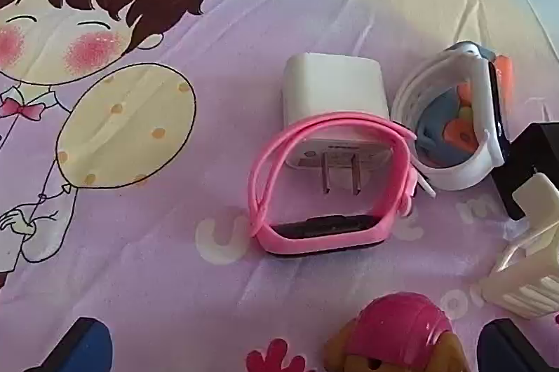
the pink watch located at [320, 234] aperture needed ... 0.061m
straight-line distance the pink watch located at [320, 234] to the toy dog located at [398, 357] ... 0.052m
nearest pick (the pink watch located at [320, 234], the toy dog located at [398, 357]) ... The toy dog
